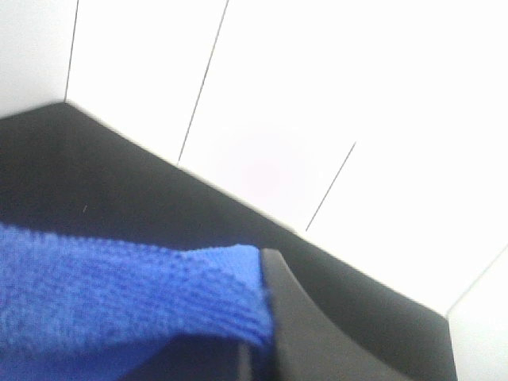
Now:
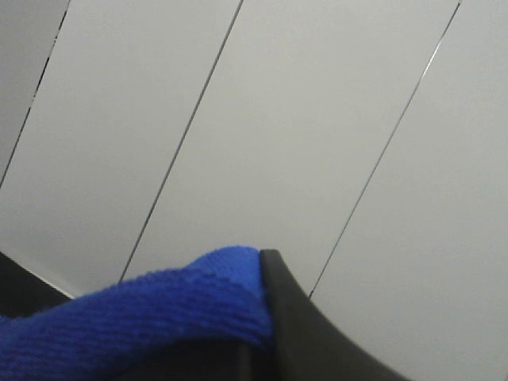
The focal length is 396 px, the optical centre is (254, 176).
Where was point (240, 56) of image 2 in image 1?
out of view
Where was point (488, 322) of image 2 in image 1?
out of view
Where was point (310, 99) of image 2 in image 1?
out of view
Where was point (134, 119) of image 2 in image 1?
out of view
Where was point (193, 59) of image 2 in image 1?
out of view
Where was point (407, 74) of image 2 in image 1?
out of view
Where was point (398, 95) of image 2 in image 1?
out of view
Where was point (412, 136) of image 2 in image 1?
out of view
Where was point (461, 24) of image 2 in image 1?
out of view
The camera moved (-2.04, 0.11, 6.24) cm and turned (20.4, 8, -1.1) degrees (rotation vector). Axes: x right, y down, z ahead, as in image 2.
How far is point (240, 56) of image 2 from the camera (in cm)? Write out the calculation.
Match in image 1: out of view, so can't triangulate
Depth by eye ~ 60.7 cm
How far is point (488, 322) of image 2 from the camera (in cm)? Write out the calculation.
Match in image 1: out of view, so can't triangulate
Depth by eye ~ 61.2 cm
